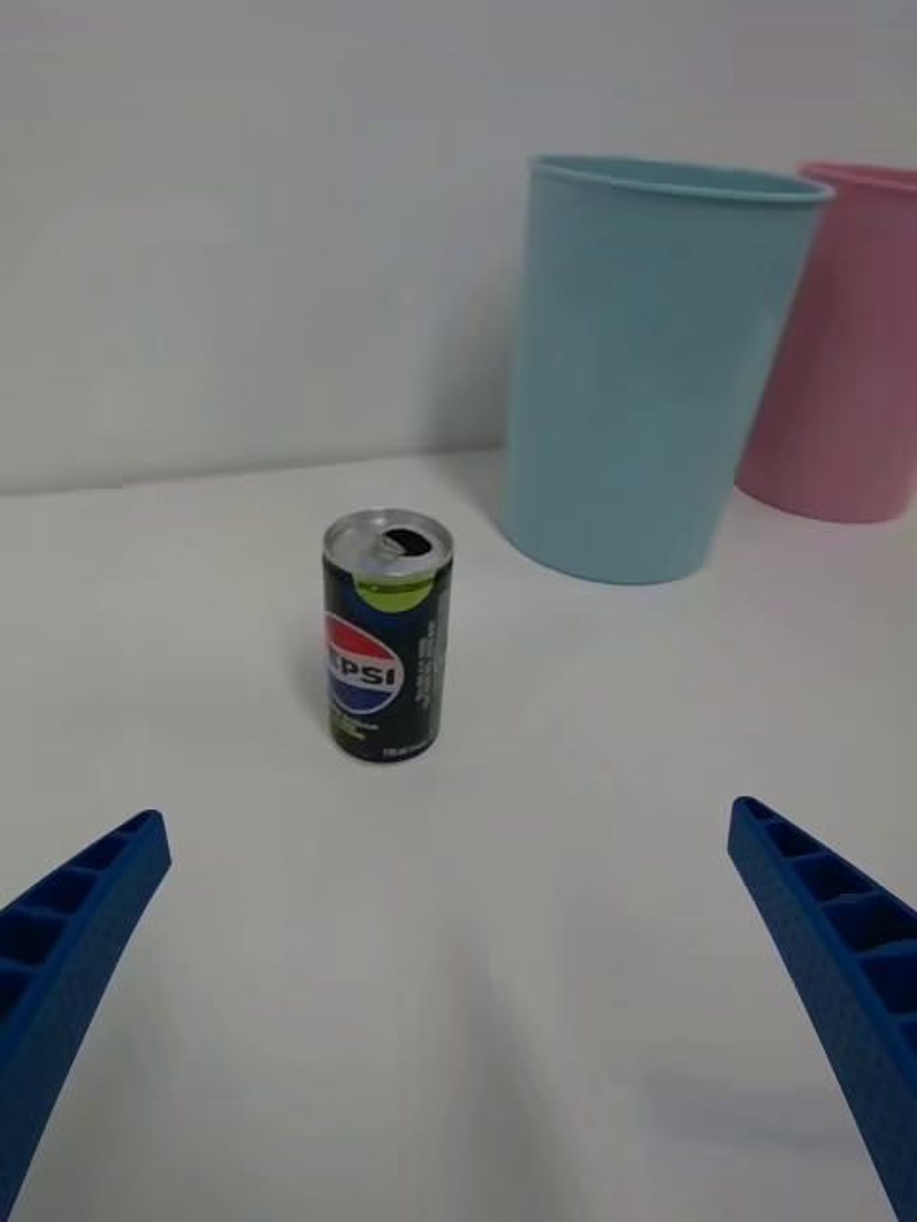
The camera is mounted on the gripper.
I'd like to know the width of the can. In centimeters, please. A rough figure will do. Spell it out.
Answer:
five centimetres
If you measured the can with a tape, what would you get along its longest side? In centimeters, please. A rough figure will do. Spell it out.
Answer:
eleven centimetres
